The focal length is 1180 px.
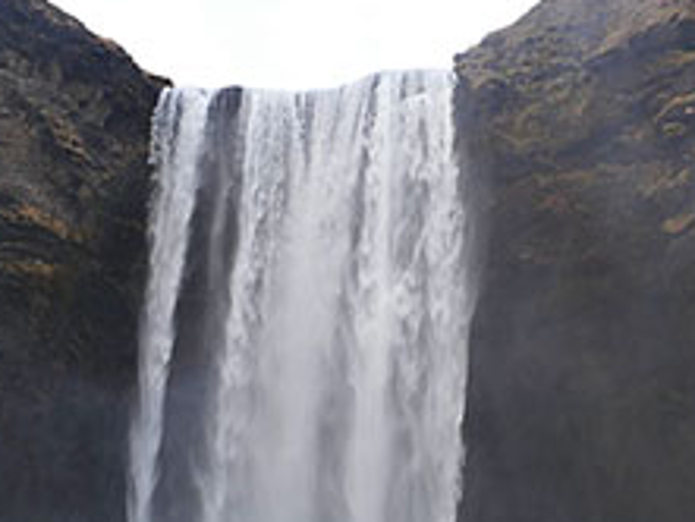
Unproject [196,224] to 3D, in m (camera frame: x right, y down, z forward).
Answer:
(-8.42, -1.98, 64.98)

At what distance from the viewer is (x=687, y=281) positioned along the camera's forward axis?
51761 millimetres

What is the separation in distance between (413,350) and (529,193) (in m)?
9.57

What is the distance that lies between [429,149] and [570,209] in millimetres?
9128

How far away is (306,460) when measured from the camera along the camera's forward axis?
59902 millimetres

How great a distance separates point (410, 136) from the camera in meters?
62.4

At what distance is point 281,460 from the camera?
60433 mm

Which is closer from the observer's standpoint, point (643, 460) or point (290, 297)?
point (643, 460)

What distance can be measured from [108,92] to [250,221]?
10890mm

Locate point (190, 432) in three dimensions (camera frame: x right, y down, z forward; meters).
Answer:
(-8.46, 9.20, 62.33)

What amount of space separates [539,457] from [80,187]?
27347 mm

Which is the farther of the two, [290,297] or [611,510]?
[290,297]

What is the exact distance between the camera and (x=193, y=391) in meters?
62.9

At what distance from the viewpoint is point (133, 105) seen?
218ft

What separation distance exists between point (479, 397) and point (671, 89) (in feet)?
54.7

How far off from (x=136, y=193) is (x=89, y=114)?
4995 mm

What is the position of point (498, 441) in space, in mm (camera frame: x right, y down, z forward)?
(7114, 8628, 56257)

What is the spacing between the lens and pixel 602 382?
5388 centimetres

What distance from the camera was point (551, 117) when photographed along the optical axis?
188ft

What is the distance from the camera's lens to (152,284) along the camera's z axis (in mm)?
64540

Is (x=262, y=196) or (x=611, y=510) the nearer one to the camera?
(x=611, y=510)
